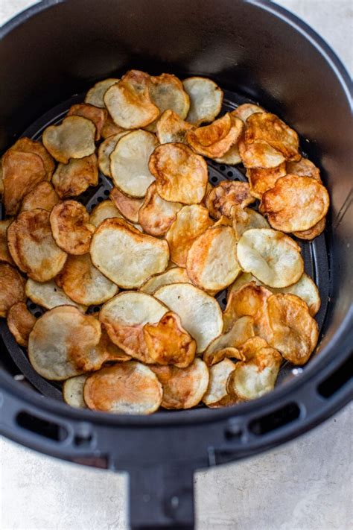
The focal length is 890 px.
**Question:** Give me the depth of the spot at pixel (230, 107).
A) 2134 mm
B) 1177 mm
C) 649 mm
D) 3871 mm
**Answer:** C

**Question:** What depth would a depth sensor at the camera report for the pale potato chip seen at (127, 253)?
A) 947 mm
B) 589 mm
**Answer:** B

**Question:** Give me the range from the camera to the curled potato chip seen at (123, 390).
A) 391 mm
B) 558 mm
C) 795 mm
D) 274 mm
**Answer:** B

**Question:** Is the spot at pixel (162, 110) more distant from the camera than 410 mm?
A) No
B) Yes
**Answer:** B

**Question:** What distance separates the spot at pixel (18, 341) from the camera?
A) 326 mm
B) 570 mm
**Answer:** B

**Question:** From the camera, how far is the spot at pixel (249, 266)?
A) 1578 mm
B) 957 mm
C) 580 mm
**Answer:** C

